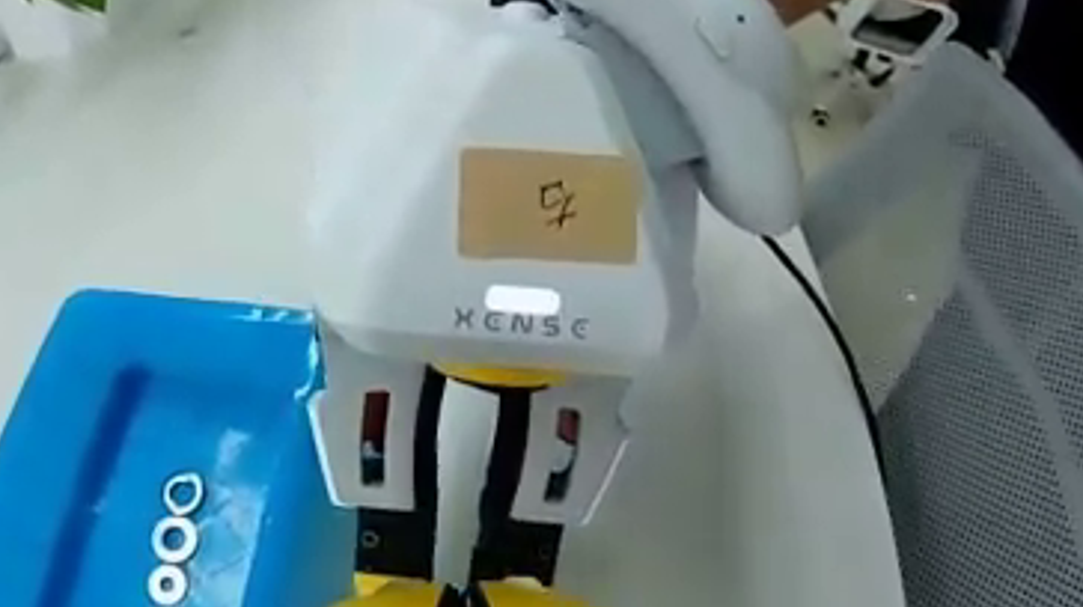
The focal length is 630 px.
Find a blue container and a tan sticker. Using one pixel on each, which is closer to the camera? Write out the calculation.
Blue container: pixel (144, 388), depth ≈ 26.1 cm
Tan sticker: pixel (528, 206), depth ≈ 8.7 cm
Comparison: 8.7 < 26.1
Closer: tan sticker
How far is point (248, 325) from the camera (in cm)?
23.3
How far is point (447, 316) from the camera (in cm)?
8.9
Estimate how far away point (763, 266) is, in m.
0.331
